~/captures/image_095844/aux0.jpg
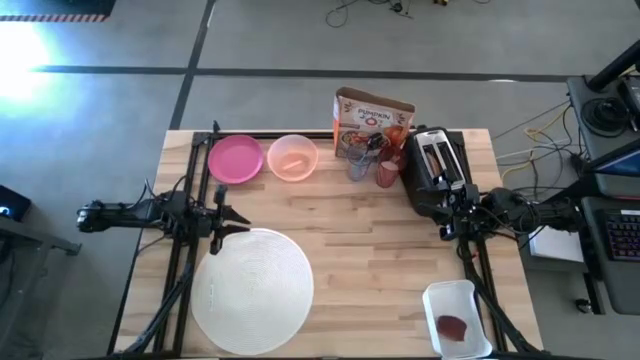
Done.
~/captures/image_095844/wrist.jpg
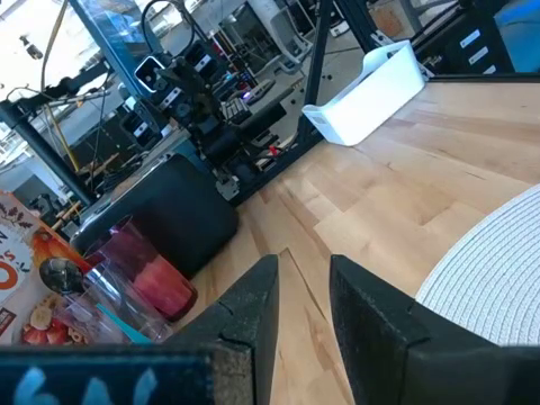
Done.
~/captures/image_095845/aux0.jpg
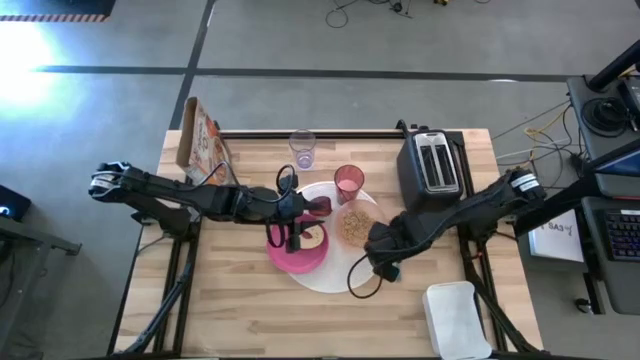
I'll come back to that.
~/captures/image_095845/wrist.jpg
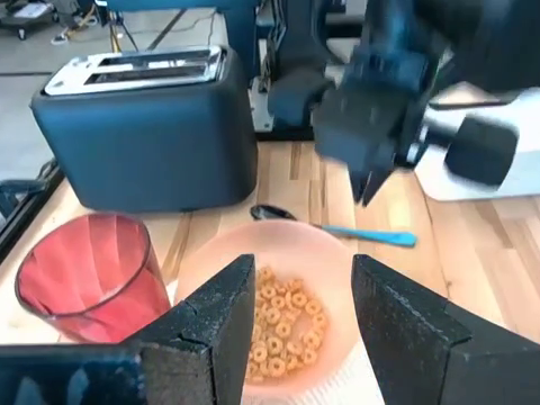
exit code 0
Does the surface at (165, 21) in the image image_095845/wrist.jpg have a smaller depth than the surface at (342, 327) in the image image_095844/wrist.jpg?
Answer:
no
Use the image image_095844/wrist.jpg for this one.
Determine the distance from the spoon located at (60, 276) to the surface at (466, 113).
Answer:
59.3 cm
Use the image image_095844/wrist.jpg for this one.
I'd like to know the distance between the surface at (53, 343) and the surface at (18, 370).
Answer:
49.6 cm
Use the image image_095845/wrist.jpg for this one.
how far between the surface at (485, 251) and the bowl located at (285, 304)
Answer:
25.4 cm
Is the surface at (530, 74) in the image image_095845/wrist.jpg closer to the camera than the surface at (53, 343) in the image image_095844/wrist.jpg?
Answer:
yes
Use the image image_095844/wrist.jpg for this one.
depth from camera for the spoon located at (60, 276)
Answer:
48.8 cm
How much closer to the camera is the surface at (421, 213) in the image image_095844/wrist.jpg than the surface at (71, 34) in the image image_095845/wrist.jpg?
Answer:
333.8 cm
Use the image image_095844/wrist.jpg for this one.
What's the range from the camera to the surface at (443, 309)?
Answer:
28.3 cm
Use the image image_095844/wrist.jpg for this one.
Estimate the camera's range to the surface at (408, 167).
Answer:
47.8 cm
